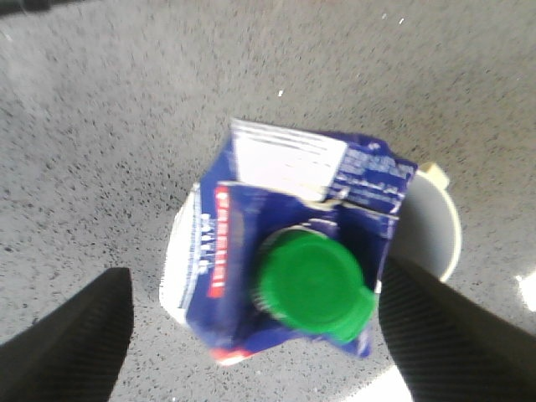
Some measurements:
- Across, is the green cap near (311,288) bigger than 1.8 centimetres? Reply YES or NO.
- YES.
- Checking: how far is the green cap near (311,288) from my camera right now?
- Around 12.4 centimetres.
